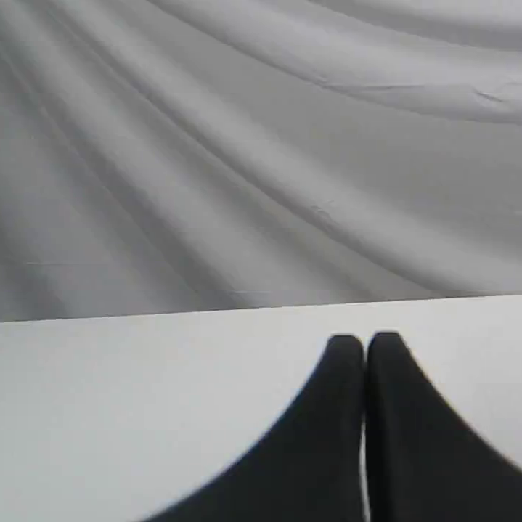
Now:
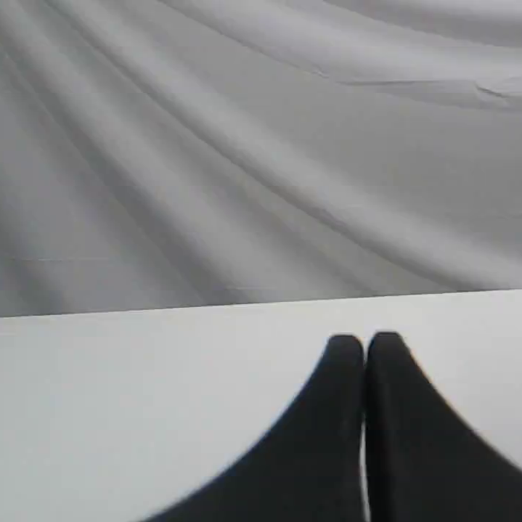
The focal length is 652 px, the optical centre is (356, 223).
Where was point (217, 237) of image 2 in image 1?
[217, 241]
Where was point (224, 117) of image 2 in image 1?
[224, 122]
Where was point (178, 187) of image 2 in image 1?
[178, 191]
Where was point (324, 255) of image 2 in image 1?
[324, 259]
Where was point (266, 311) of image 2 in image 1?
[267, 316]
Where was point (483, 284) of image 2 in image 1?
[482, 288]
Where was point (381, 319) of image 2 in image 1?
[381, 322]
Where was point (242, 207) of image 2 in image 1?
[241, 211]
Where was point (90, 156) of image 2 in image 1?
[90, 160]
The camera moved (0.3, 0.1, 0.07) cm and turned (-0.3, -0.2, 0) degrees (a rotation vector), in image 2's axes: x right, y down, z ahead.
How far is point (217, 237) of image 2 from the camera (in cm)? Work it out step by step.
Same point in image 1: (217, 241)
Lens distortion: small
Corrected for the turn = (217, 241) rotated by (0.3, 0.2, 0) degrees = (219, 238)
Shift in x = 219 - 217 = 2 px, too small to triangulate
Estimated depth ≈ 126.6 cm
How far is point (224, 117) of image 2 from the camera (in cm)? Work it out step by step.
Same point in image 1: (224, 122)
Lens distortion: small
Corrected for the turn = (224, 122) rotated by (0.3, 0.2, 0) degrees = (226, 119)
Shift in x = 226 - 224 = 2 px, too small to triangulate
Estimated depth ≈ 117.8 cm
